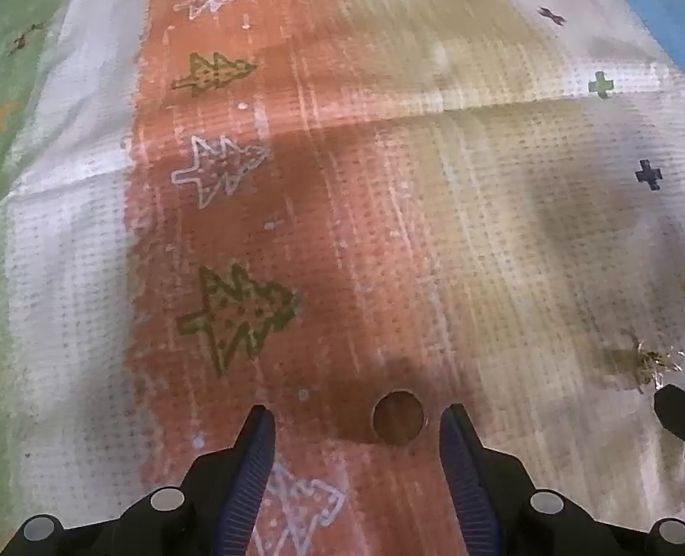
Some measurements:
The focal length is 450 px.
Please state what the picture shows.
The picture shows a gripper positioned over a small round object lying on a colourful patterned cloth.
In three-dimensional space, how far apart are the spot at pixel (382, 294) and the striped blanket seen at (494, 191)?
Roughly 6.3 cm
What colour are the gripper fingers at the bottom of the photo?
The gripper fingers are black.
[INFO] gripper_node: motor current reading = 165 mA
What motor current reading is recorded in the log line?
The recorded motor current reading is 165 mA.
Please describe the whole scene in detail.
A textured cloth with broad bands of colour, including white, orange and pale yellow, fills most of the view, and it is printed with tree shapes and small crosses. A small round object lies on the cloth between two dark gripper fingers at the bottom of the frame. A small, wispy, tangled item rests on the cloth towards the right.
